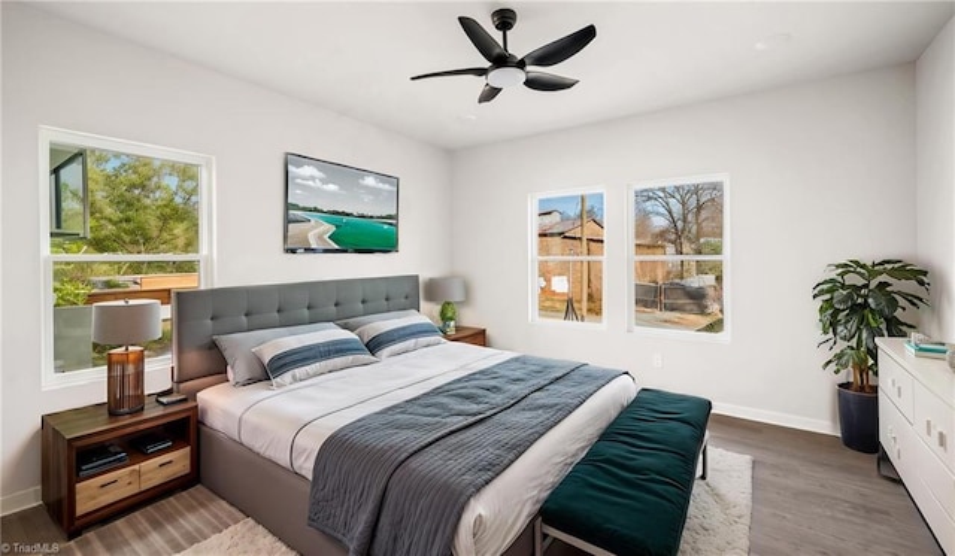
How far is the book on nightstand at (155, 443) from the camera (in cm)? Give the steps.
Opposite edges: (133, 448), (172, 438)
Physical size ≈ 23.6 cm
Apparent size = √((172 - 133)² + (448 - 438)²) = 40 px
Focal length ≈ 430 px
Distance = focal length · physical size / apparent size = 430 · 23.6 / 40 = 253.7 cm
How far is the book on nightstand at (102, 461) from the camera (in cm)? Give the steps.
Opposite edges: (76, 467), (127, 453)
Physical size ≈ 28.5 cm
Apparent size = √((127 - 76)² + (467 - 453)²) = 53 px
Distance = focal length · physical size / apparent size = 430 · 28.5 / 53 = 231.2 cm
